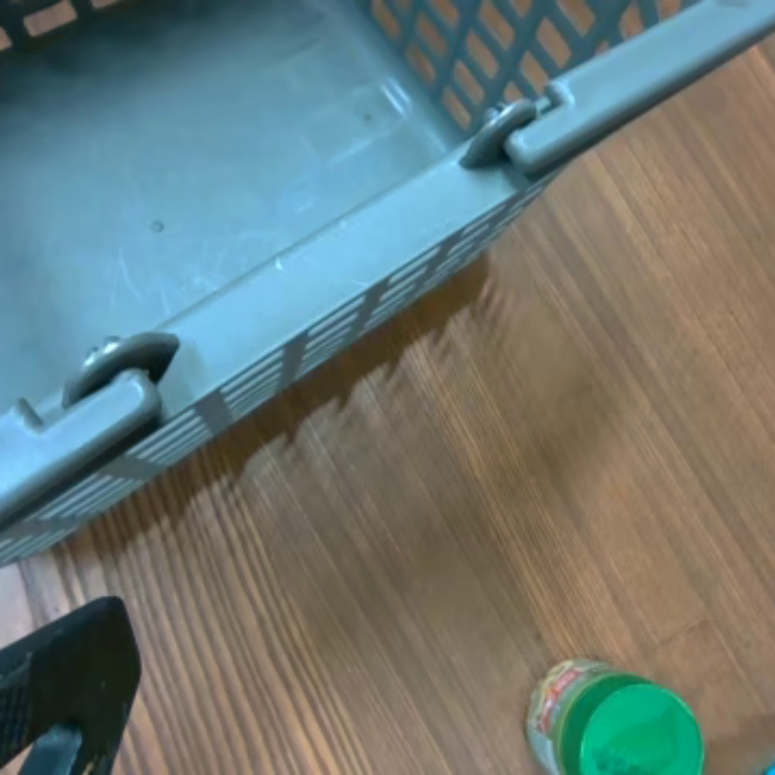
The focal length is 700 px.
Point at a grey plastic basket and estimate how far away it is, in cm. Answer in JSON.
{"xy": [194, 184], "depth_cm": 39.0}
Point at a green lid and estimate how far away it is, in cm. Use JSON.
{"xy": [640, 739], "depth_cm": 33.3}
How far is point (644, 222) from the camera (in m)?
0.503
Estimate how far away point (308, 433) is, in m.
0.408
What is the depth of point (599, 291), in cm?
48.0
